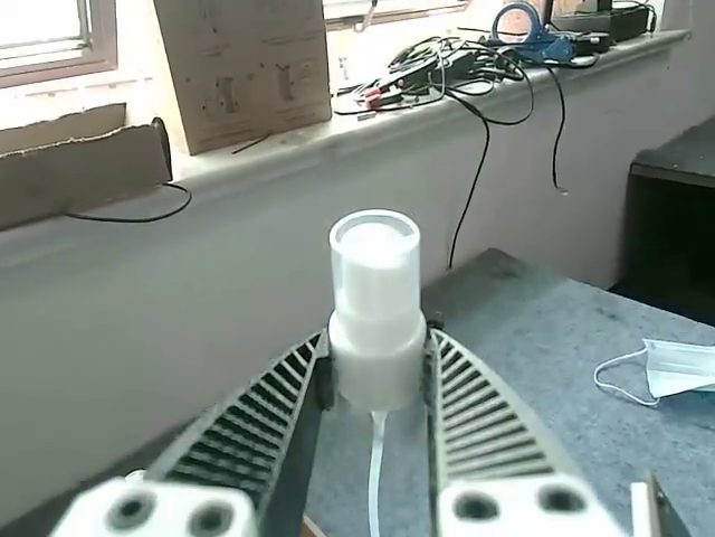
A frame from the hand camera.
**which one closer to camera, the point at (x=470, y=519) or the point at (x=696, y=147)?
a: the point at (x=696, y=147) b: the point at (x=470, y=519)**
b

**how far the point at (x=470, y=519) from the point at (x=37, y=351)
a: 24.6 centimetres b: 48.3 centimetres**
b

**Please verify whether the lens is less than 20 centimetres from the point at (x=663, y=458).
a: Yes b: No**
b

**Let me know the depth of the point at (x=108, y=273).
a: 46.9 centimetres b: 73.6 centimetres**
a

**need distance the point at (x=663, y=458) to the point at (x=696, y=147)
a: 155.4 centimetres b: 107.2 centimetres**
b

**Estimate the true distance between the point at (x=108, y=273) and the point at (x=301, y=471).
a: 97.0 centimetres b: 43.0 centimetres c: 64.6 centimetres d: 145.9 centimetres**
b

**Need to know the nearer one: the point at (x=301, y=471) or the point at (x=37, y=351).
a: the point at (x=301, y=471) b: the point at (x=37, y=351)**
a

